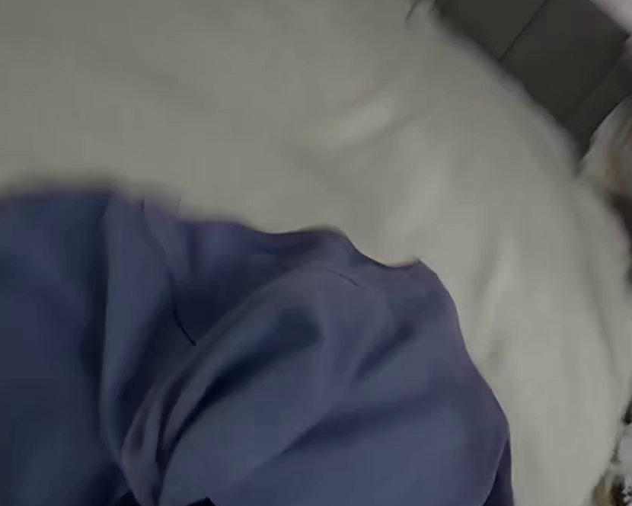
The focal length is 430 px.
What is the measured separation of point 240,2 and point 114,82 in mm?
268

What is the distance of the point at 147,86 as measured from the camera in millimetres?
288

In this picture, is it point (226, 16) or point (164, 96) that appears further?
point (226, 16)

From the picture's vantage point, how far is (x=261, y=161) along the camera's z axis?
0.294m

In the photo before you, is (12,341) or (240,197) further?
(240,197)

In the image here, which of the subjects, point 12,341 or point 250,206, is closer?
point 12,341

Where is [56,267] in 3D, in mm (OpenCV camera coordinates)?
(-92, 4, 137)

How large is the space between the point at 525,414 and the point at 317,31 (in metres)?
0.455

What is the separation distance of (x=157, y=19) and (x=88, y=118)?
18.2 centimetres

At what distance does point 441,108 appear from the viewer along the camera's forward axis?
0.526 m

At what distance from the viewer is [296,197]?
0.290 m

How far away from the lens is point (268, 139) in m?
0.314

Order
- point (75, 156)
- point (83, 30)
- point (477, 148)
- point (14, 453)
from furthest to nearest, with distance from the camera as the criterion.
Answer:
point (477, 148) > point (83, 30) > point (75, 156) > point (14, 453)

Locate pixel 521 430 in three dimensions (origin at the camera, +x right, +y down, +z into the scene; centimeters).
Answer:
(16.4, 12.2, 29.6)

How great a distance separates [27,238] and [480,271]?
13.50 inches

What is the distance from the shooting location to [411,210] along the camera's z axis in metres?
0.359

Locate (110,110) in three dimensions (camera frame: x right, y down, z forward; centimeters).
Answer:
(-12.8, -9.8, 25.5)

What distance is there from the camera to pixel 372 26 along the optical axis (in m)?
0.607

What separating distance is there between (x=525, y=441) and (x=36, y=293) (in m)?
0.331

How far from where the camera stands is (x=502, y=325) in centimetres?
35.0

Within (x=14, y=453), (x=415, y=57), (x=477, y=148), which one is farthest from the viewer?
(x=415, y=57)

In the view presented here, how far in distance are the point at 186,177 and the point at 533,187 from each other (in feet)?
1.549

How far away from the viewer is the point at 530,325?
37.6cm
